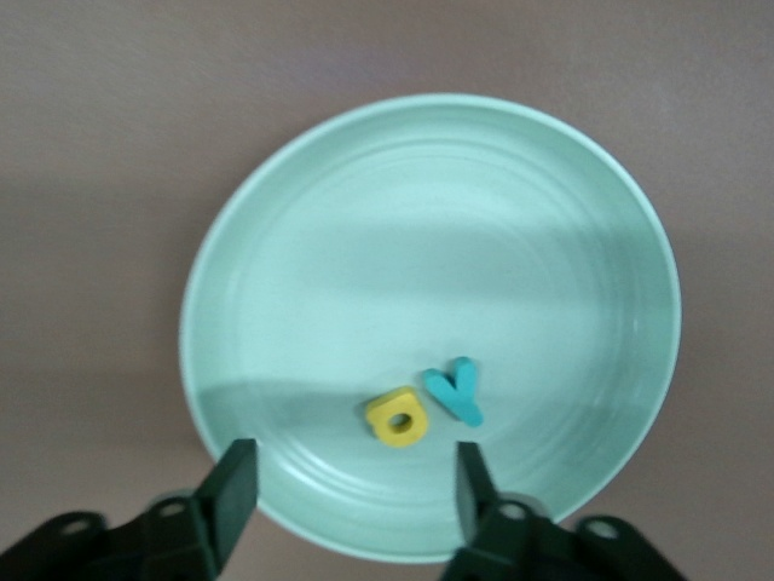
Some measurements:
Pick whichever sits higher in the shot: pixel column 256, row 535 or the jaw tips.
the jaw tips
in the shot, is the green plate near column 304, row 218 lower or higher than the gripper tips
higher
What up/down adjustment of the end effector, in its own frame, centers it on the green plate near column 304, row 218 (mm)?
86 mm up
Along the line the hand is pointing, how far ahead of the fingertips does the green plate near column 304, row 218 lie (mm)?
30 mm
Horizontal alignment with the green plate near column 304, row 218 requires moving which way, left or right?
left
